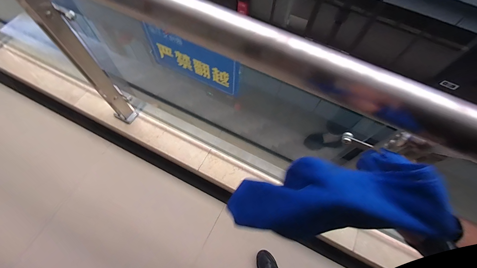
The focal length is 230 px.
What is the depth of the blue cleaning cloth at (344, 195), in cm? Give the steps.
Edges: (227, 202), (449, 204)
True size ~ 26.7 cm
Size in the image = sqrt((449 - 227)**2 + (204 - 202)**2) = 222 px
Distance = focal length * true size / size in the image = 230 * 26.7 / 222 = 27.7 cm
